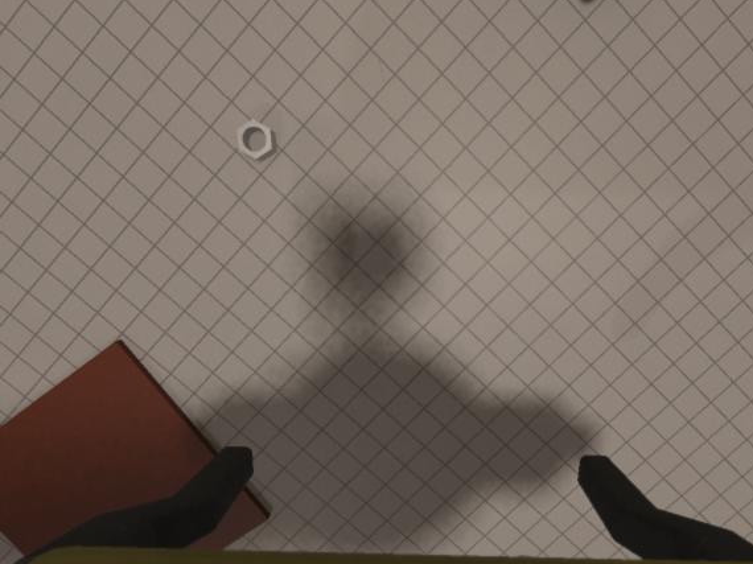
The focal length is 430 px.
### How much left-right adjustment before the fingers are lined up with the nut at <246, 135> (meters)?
0.050 meters left, roughly.

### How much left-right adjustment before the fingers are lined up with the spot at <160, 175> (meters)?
0.079 meters left, roughly.

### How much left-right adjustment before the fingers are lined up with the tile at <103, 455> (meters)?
0.105 meters left, roughly.

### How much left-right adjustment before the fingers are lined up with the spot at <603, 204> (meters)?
0.058 meters right, roughly.

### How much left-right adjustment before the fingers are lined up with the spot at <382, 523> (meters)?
0.013 meters left, roughly.

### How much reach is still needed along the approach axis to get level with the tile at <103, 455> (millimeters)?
26 millimeters.

